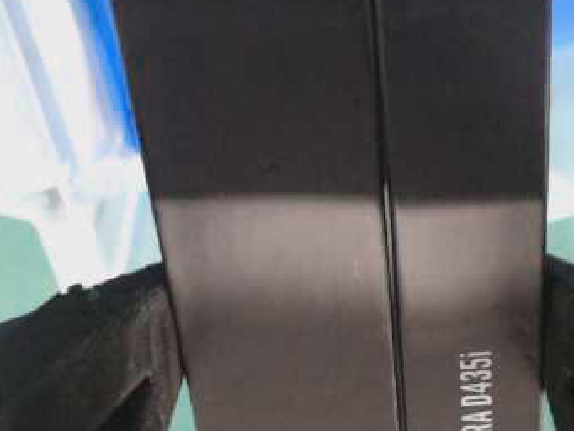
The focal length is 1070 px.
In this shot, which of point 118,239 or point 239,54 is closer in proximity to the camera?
point 239,54

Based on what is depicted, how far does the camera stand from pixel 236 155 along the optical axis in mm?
135

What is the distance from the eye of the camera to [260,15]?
4.93 inches

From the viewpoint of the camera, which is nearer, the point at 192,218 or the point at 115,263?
the point at 192,218

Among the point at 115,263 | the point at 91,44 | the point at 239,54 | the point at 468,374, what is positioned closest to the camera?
the point at 239,54

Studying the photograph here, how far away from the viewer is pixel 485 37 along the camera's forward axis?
4.90 inches

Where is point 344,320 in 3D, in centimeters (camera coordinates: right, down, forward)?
(0.8, 1.5, 14.8)

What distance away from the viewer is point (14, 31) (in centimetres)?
34.2

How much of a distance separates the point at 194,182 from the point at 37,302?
16.22 inches

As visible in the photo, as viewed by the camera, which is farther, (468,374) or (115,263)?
(115,263)

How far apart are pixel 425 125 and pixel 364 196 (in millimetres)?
13

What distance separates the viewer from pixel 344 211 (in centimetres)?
13.9

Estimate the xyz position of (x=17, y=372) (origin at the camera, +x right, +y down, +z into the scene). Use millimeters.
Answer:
(-27, 16, 111)

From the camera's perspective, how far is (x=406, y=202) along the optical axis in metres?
0.138

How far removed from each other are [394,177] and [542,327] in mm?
33

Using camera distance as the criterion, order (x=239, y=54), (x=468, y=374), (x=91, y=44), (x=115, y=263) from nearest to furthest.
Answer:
(x=239, y=54), (x=468, y=374), (x=115, y=263), (x=91, y=44)

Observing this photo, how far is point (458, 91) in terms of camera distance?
0.129 meters

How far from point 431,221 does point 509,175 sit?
0.012 meters

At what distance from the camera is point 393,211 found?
0.138 meters

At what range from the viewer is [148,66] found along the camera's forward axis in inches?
5.09

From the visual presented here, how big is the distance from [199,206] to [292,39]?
26 mm

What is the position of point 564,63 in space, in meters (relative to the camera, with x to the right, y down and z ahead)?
(0.131, -0.072, 0.503)

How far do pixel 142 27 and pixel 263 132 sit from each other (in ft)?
0.064
